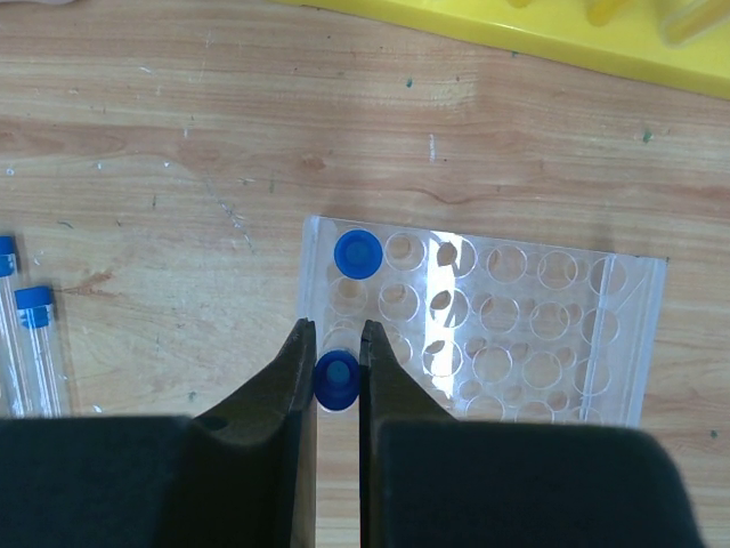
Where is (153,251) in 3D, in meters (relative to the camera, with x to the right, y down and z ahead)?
(-0.092, -0.010, 0.214)

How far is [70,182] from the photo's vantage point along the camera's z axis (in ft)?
0.693

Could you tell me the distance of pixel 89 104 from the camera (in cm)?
20.8

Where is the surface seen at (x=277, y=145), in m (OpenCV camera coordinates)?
(-0.037, -0.055, 0.209)

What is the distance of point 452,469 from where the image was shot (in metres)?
0.032

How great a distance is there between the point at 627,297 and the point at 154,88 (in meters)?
0.222

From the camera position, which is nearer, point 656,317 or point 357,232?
point 357,232

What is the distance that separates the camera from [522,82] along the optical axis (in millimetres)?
206

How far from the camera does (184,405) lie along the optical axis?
0.721 feet

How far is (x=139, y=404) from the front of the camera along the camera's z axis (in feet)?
0.722

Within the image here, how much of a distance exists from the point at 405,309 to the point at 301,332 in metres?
0.087

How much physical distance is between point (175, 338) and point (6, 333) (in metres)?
0.072

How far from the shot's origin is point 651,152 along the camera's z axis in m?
0.208

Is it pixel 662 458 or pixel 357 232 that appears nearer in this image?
pixel 662 458

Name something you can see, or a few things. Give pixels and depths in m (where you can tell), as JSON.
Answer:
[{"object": "yellow rack", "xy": [615, 40], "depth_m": 0.191}, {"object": "clear tube rack", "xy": [524, 343]}]

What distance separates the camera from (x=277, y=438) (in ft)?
0.228

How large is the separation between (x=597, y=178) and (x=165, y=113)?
0.187 meters

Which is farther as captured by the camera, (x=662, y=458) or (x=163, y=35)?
(x=163, y=35)
